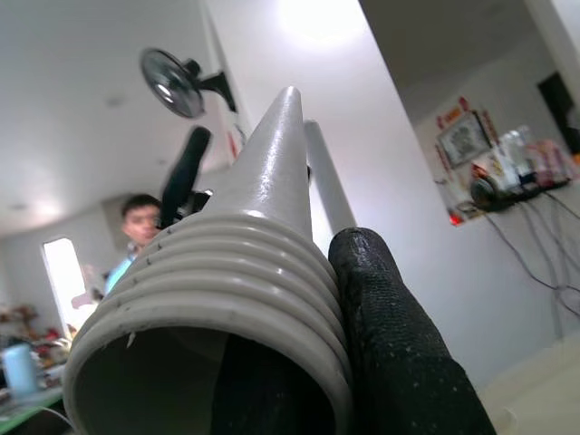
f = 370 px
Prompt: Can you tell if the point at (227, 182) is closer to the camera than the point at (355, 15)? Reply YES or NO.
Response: YES

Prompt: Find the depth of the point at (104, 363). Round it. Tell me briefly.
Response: 6 centimetres, roughly.

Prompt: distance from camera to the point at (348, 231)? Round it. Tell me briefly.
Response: That's 9 centimetres.

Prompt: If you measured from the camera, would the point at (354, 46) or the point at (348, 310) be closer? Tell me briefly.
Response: The nearer one is the point at (348, 310).

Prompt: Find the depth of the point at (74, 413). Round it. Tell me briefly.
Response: I'd say 6 centimetres.

